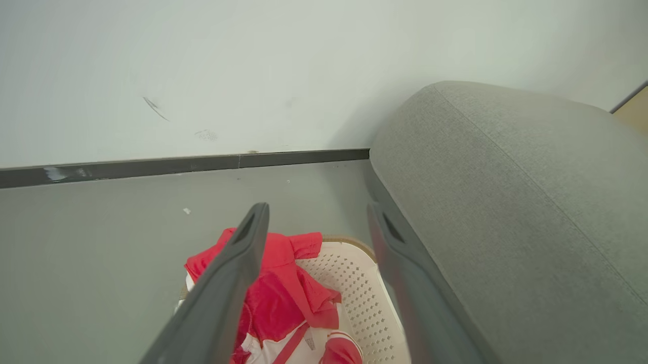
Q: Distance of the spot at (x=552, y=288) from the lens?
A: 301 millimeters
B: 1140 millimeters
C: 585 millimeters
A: A
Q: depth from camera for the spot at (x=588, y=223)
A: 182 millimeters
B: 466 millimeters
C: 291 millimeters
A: C
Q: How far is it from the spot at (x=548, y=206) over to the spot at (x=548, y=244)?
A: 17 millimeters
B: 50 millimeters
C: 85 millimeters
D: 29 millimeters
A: B
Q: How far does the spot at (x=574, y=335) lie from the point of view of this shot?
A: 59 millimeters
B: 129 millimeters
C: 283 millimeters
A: C
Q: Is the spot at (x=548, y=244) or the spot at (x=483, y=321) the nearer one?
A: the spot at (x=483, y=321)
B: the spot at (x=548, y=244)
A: B
